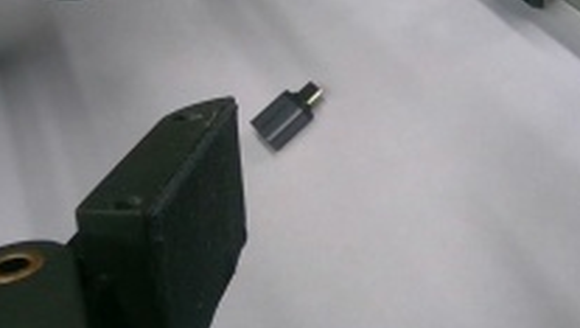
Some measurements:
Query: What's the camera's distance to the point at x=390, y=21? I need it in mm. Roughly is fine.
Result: 224 mm
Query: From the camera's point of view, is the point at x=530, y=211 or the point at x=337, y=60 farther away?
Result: the point at x=337, y=60
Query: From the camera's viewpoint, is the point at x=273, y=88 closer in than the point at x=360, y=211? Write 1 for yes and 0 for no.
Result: 0
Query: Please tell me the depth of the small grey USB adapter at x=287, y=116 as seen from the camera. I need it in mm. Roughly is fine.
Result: 213 mm
